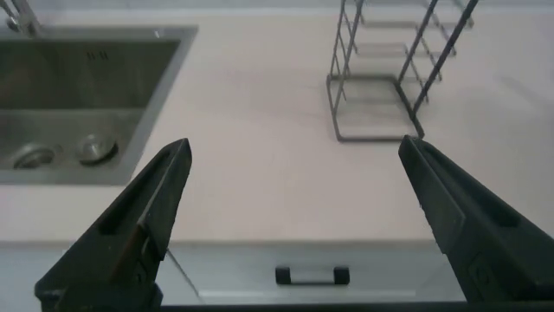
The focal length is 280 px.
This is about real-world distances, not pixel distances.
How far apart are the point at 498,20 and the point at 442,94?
0.359 metres

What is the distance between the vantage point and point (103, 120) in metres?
0.620

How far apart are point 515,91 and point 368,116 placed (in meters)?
0.260

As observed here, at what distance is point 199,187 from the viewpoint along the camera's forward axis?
298 mm

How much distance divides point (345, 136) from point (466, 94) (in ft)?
0.732

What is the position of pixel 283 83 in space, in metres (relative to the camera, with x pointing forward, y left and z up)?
(0.419, -0.010, 0.115)

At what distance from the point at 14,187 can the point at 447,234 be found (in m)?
0.391

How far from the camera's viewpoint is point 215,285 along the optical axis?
1.367 feet

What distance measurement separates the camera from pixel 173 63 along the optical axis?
445 mm

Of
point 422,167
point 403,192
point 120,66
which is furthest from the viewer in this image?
point 120,66

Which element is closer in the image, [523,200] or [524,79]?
[523,200]

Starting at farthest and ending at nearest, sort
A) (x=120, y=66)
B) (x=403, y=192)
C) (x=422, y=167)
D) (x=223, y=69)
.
(x=120, y=66) → (x=223, y=69) → (x=403, y=192) → (x=422, y=167)

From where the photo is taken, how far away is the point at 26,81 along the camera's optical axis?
0.580 meters

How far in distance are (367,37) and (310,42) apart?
0.114m

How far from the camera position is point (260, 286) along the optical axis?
42.8cm

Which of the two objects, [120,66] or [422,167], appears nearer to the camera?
[422,167]

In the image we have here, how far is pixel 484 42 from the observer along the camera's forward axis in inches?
20.97

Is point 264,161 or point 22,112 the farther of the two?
point 22,112

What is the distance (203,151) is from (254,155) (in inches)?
2.33

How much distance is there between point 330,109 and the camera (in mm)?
385

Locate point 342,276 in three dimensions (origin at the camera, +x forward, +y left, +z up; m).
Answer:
(0.364, -0.085, -0.150)

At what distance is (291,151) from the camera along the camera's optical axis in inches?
13.16

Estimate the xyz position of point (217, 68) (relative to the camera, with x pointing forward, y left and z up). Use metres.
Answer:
(0.438, 0.092, 0.143)
